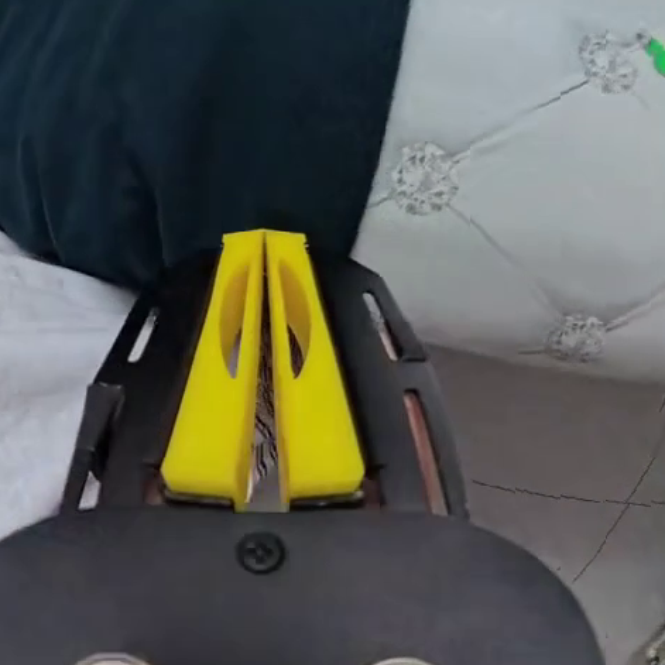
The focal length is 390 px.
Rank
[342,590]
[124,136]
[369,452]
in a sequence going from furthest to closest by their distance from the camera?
[124,136] → [369,452] → [342,590]

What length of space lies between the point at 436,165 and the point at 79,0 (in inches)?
10.80

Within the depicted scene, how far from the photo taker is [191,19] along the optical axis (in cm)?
16.1

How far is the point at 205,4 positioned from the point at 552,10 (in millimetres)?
185

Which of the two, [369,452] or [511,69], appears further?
[511,69]

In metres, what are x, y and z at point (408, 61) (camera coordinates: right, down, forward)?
(0.042, -0.123, 0.157)

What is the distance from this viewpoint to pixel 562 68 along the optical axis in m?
0.144

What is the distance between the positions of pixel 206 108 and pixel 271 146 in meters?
0.043

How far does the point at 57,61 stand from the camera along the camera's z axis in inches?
7.46

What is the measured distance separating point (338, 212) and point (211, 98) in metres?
0.090

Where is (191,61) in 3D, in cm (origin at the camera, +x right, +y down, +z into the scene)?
(-7.1, -14.3, 16.7)

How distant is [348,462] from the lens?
69 mm

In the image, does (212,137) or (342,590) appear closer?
(342,590)

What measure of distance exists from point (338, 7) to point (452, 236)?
122mm

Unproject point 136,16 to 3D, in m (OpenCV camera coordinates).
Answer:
(-0.113, -0.190, 0.167)

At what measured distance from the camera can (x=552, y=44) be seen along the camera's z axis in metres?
0.143

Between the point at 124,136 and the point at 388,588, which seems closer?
the point at 388,588

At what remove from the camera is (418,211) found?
176 mm

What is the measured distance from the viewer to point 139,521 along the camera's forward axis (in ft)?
0.163

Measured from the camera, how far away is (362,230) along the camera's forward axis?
18.2 cm

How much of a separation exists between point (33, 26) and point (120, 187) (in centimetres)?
19.3

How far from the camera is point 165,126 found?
0.590ft

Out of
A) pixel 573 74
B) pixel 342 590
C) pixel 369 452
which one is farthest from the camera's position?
pixel 573 74
